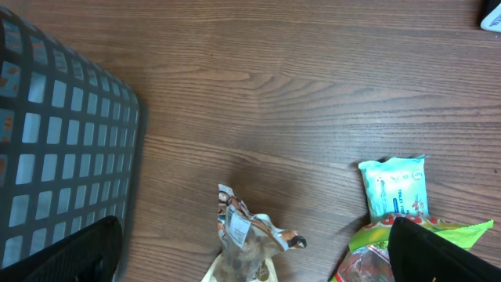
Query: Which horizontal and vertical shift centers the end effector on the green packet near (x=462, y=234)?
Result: 9 inches to the right; 5 inches down
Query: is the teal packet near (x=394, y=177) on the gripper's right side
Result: yes
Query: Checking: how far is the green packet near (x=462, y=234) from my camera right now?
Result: approx. 11 inches
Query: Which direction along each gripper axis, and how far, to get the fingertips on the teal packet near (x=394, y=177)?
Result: 7 inches to the right; 4 inches down; 8 inches forward
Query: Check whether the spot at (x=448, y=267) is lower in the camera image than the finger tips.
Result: yes
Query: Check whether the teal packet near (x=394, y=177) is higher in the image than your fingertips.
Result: yes
